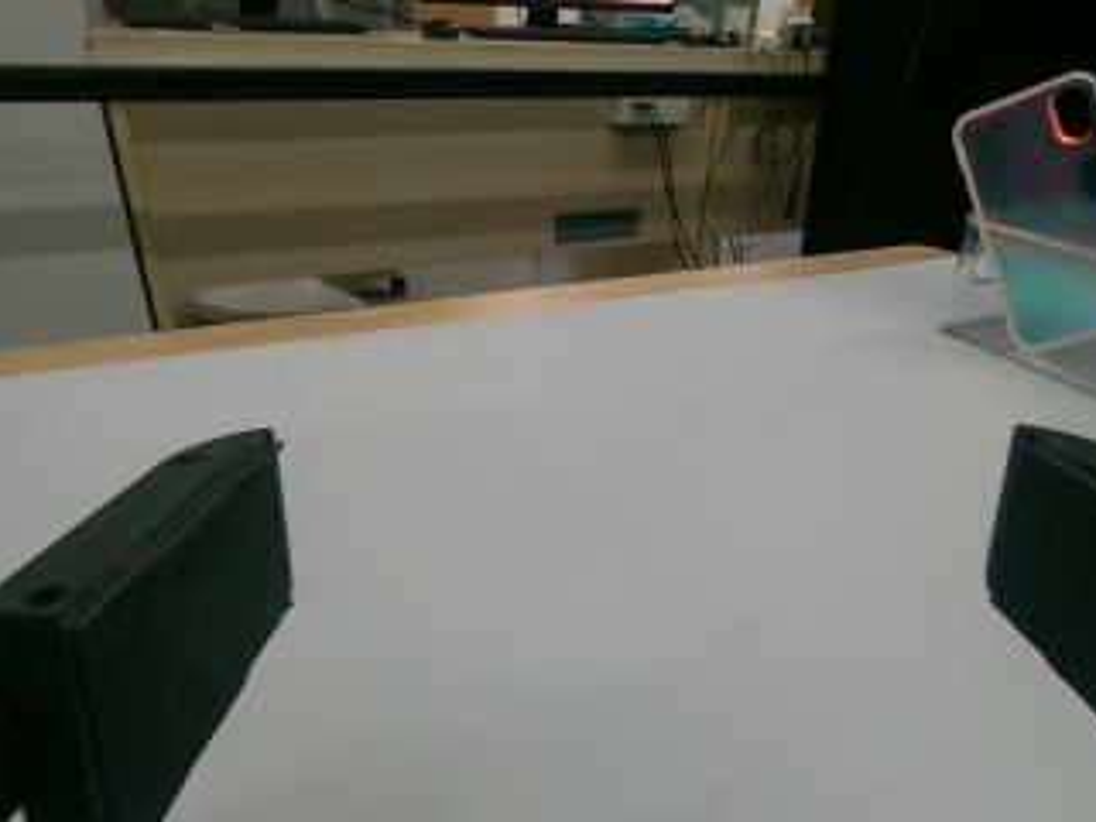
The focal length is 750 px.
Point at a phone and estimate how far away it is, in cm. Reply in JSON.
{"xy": [1060, 238], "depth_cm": 41.7}
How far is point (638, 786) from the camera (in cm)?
18.3
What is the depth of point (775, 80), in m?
1.341
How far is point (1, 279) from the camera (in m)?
1.169
